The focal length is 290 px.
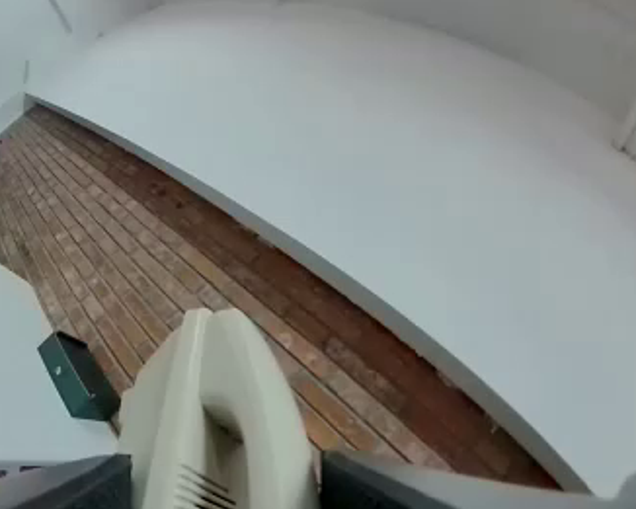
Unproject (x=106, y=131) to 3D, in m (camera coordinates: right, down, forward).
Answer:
(-0.942, -0.634, 1.137)

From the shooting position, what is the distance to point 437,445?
0.605 m

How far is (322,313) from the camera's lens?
777 millimetres

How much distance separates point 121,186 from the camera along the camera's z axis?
3.511ft

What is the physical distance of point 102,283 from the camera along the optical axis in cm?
79.9

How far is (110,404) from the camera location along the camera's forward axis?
54.4 cm

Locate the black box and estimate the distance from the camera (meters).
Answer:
(75,373), 0.493 meters

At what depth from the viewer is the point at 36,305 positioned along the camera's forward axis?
704mm

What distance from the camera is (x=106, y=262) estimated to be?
0.848 metres

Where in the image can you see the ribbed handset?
[215,476]

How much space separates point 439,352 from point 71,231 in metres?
1.329

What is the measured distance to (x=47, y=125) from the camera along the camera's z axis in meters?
1.535

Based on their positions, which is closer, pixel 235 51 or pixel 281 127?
pixel 281 127

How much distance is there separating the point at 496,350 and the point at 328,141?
2.348 ft

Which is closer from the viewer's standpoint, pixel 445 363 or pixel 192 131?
pixel 445 363

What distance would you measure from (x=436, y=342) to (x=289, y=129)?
76.5cm

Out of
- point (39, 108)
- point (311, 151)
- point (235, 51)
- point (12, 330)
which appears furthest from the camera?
point (39, 108)

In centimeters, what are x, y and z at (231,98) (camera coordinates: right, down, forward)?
(-31.3, -63.9, 111.6)

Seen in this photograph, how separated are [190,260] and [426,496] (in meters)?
0.909
